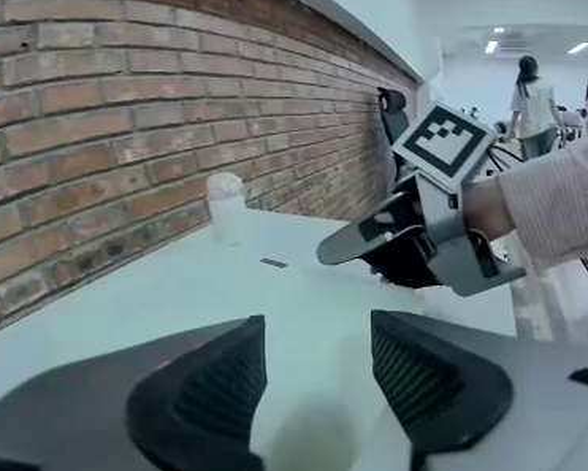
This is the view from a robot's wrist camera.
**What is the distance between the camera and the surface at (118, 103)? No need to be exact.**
0.36 m

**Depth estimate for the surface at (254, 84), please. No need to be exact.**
0.60 m

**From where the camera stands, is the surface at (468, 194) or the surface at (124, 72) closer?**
the surface at (468, 194)

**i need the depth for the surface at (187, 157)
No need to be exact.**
0.51 m

